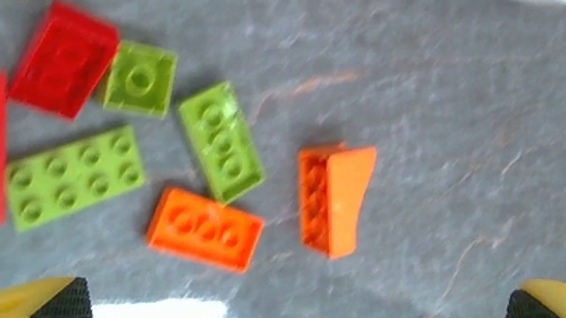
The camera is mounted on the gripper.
Operator: Wedging a spacer between the orange brick @ (194, 228) and the green brick @ (62, 182), should it be placed just right or left of the green brick @ (62, 182) in the image?
Robot: right
Operator: If this photo were rotated 90 degrees counterclockwise, would the green brick @ (62, 182) end up above or below the orange brick @ (194, 228)?
Robot: below
